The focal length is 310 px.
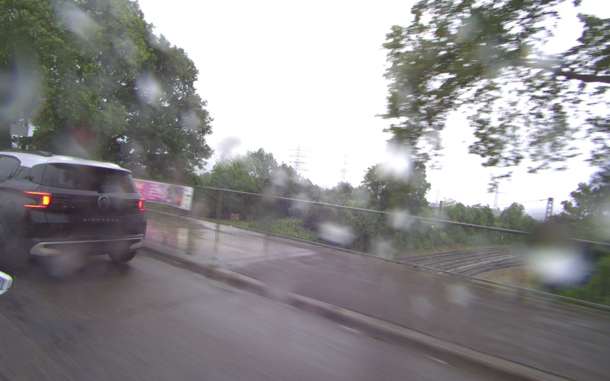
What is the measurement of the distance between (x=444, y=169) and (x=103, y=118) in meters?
23.7

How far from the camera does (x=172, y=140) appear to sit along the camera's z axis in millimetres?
32264

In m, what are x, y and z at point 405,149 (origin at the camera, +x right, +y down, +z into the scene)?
(3.20, -1.53, 10.11)

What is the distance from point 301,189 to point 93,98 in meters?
49.9

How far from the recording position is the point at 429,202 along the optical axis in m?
68.1

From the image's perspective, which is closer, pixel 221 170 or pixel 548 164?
pixel 548 164

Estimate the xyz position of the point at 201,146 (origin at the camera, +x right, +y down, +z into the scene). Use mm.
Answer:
(-12562, -5997, 37432)

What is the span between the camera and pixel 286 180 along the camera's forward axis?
70114 mm

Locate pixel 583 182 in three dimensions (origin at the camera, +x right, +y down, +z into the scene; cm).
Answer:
(3966, -227, 4493)

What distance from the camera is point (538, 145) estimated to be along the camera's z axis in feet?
42.0

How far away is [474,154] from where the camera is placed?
1253 cm

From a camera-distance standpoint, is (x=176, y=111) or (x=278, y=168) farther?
(x=278, y=168)

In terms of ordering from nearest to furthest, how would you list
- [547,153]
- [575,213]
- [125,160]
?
[547,153] < [125,160] < [575,213]

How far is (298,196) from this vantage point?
72.9 m

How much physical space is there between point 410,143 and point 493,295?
28.8 m

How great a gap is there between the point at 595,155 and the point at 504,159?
3697 millimetres

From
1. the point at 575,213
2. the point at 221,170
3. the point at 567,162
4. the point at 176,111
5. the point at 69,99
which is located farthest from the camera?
the point at 221,170

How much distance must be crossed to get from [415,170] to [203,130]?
31.2m

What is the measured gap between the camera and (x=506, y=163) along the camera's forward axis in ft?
39.4

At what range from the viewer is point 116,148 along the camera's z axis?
116 ft

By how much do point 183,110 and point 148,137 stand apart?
495 cm

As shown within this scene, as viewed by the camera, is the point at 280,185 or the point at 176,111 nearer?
the point at 176,111

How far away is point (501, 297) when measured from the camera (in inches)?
1204
